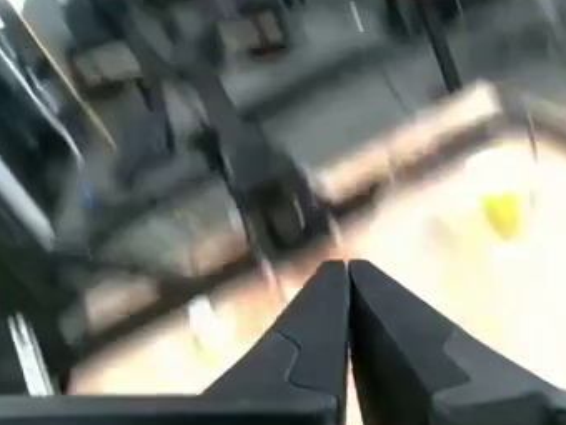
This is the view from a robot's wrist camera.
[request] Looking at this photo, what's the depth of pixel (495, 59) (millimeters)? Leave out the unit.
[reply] 3197
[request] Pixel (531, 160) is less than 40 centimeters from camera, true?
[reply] Nope.
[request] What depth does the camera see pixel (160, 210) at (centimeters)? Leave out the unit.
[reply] 107.7
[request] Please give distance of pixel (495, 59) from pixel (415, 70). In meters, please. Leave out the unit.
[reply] 0.488
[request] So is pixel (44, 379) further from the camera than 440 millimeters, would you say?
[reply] Yep.
